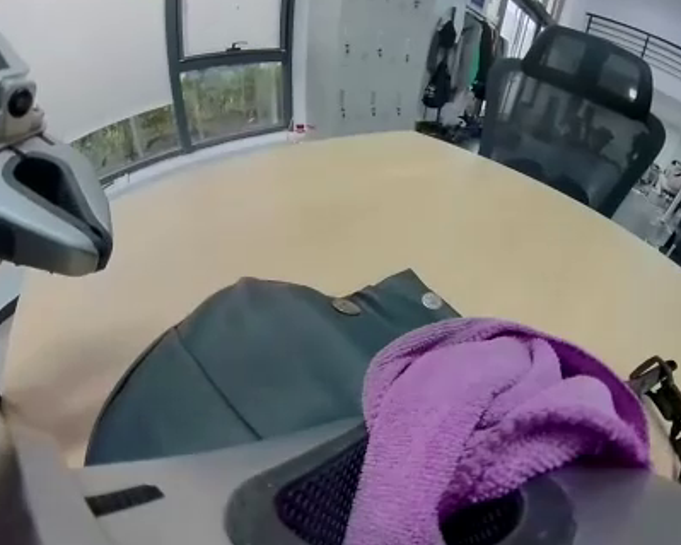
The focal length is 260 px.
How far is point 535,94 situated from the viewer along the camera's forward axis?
492 millimetres

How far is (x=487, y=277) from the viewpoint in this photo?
0.830 feet

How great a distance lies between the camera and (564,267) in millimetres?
264

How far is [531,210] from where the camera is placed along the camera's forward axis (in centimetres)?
38.8

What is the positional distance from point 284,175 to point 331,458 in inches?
18.87

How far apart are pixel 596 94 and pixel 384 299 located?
0.765m

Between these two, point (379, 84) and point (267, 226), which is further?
point (379, 84)

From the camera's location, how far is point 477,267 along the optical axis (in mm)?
266

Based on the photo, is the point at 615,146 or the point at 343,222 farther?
the point at 615,146

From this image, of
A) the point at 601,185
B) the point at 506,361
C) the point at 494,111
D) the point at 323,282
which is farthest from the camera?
the point at 494,111

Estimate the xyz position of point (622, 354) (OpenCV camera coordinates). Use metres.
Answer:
(0.284, 0.081, 0.155)

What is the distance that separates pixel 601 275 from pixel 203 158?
2391 mm

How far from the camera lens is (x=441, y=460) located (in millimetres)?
53

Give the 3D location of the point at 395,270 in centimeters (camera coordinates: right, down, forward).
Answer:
(5.6, -0.2, 26.6)

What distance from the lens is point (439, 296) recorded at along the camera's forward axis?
215mm

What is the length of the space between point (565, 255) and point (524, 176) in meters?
0.372

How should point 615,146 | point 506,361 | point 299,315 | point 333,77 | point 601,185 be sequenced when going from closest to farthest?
1. point 506,361
2. point 299,315
3. point 615,146
4. point 601,185
5. point 333,77

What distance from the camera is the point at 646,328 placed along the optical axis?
172 millimetres

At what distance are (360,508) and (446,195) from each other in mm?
450

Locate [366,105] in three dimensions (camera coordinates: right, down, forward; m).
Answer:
(0.144, -1.318, 1.872)

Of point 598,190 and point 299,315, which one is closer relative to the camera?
point 299,315

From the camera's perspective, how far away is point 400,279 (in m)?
0.233

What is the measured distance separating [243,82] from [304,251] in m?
2.392
